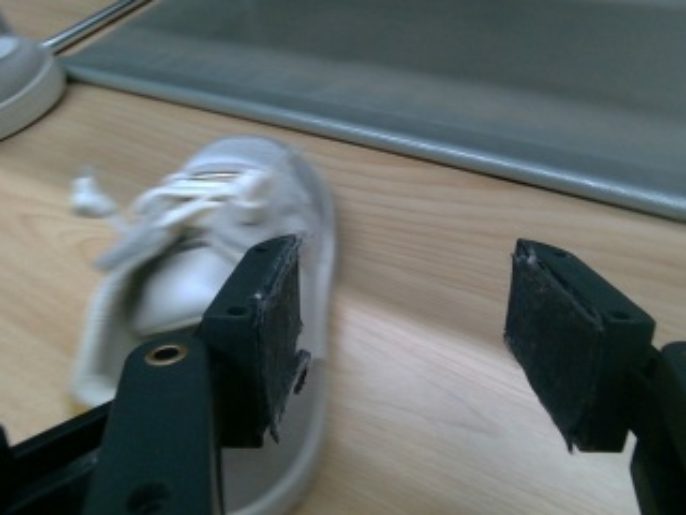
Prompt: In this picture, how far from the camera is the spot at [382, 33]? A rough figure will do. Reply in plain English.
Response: The spot at [382, 33] appears at a camera distance of 32 cm.

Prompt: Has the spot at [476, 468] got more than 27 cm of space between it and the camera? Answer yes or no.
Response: No.

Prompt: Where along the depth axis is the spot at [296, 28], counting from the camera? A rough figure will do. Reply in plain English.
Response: The z-distance from the camera to the spot at [296, 28] is 34 cm.

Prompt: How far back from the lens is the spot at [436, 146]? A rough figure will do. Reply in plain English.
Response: The spot at [436, 146] lies at roughly 23 cm from the camera.

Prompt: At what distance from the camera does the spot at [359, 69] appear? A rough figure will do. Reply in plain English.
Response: In camera coordinates, the spot at [359, 69] has a depth of 30 cm.

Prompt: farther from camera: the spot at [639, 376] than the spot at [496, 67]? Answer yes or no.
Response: No.

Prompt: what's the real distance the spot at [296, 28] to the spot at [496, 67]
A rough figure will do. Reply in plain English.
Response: Measured in 3D, the distance from the spot at [296, 28] to the spot at [496, 67] is 15 cm.

